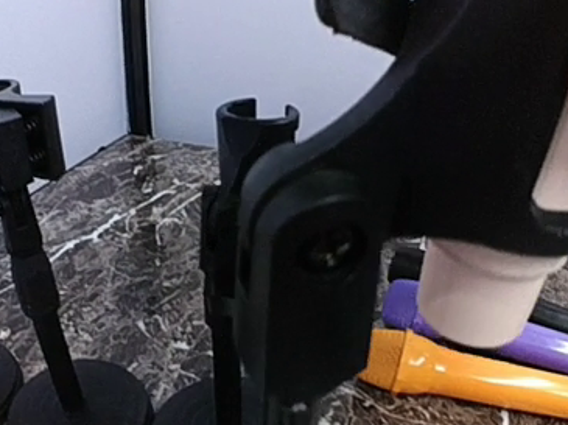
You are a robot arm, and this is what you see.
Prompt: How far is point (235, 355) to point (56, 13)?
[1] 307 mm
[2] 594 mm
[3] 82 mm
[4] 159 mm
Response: 2

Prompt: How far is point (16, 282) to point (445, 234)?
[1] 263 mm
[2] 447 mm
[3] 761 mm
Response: 1

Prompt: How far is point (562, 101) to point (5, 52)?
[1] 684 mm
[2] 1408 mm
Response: 1

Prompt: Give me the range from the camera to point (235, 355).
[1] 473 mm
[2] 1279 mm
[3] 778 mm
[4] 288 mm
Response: 4

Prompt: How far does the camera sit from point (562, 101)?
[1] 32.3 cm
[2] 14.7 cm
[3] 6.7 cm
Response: 3

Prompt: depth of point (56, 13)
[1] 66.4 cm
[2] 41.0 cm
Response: 1

